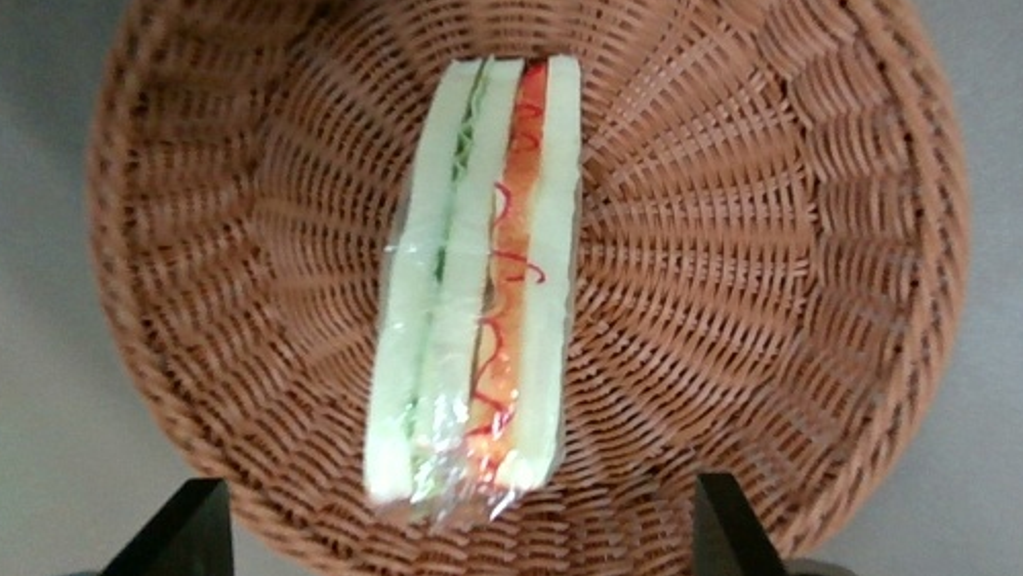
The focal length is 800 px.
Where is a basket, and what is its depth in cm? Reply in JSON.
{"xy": [765, 234], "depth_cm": 28.8}
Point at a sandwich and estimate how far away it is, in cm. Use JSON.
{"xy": [480, 283], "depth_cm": 22.2}
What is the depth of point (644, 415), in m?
0.31
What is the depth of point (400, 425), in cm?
20.0
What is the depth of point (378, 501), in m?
0.20
